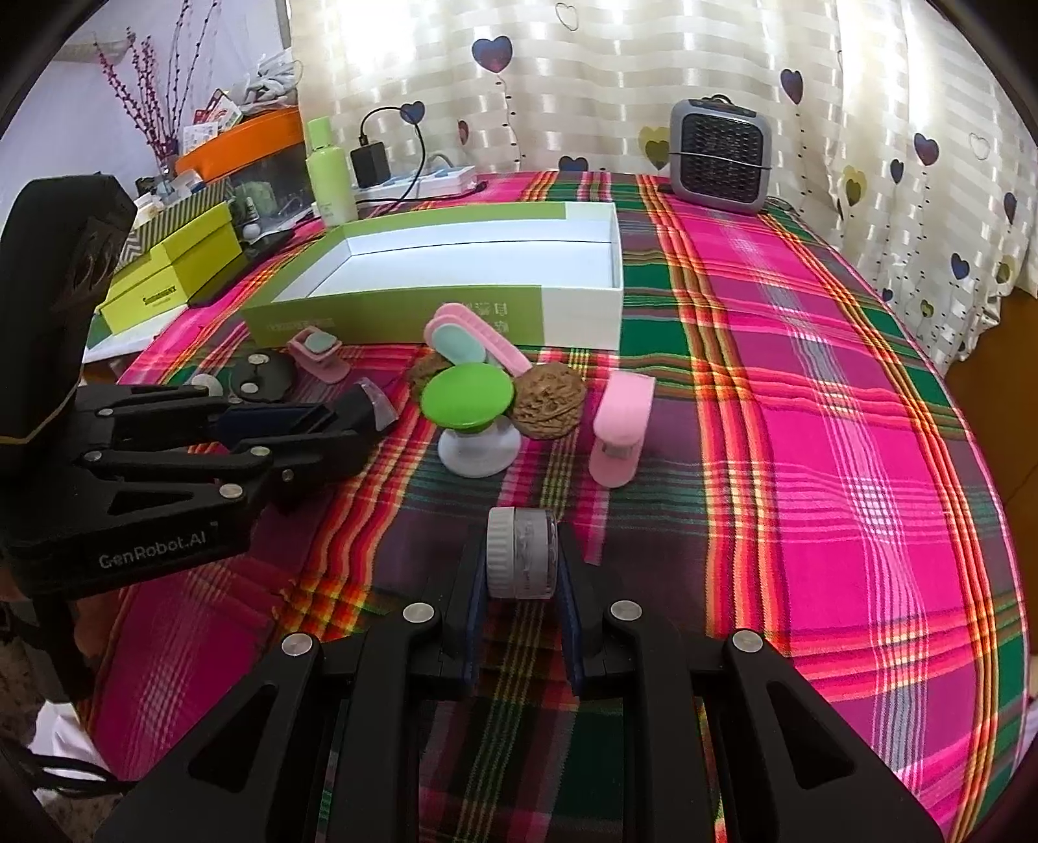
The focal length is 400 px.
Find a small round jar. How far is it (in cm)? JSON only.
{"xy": [523, 552], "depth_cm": 10.4}
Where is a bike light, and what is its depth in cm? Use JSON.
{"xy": [370, 406], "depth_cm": 15.9}
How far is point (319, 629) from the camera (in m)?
0.114
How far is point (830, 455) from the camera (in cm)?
13.7
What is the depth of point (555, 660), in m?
0.104
